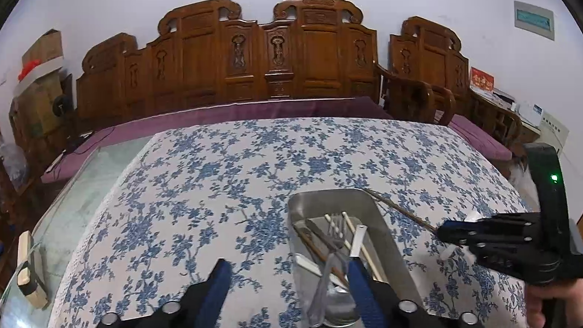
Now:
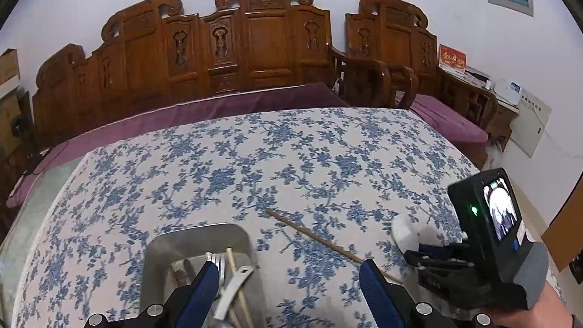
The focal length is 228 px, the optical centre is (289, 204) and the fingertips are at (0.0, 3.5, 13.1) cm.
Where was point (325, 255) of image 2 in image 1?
[411, 222]
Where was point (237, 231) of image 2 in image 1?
[359, 196]
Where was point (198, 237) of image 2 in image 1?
[325, 199]
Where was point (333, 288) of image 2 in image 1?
[420, 244]
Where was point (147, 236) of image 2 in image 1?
[261, 202]
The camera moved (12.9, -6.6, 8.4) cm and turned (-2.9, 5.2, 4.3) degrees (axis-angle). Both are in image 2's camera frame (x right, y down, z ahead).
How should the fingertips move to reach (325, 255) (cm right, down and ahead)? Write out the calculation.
Same point in image 1: (411, 222)
Lens distortion: too large to triangulate
Depth by eye ≈ 27.7 cm
Right of the camera = (x − centre x) × depth ÷ focal length = (325 − 289) × 27.7 ÷ 228 = 4.4 cm
Down from the camera = (y − centre y) × depth ÷ focal length = (255 − 204) × 27.7 ÷ 228 = 6.2 cm
Offset = (right, down, depth) − fingertips = (4.4, 6.2, 27.7) − (0.0, 3.5, 13.1) = (4.4, 2.7, 14.6) cm
Between the fingers? no
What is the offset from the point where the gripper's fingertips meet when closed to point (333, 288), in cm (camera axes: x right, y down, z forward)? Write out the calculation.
Same point in image 1: (420, 244)
Lens distortion: large, but it has little effect on this depth
Without the rotation = (420, 244) rotated by (2.9, -5.2, -4.3) degrees = (395, 222)
Shift in y = 222 − 288 = -66 px
Pixels from centre = 222 − 204 = 18 px
Depth = (focal length × move down − pixels from centre × move ahead) ÷ shift = (228 × (-6.6) − 18 × 8.4) ÷ (-66) = (-1504.8 − 151.2) ÷ (-66) = -1656 ÷ (-66) = 25.1 cm
Right of the camera ≈ 5.1 cm
Down from the camera ≈ 9.8 cm
Offset = (right, down, depth) − fingertips = (5.1, 9.8, 25.1) − (0.0, 3.5, 13.1) = (5.1, 6.3, 12.0) cm
Between the fingers? no
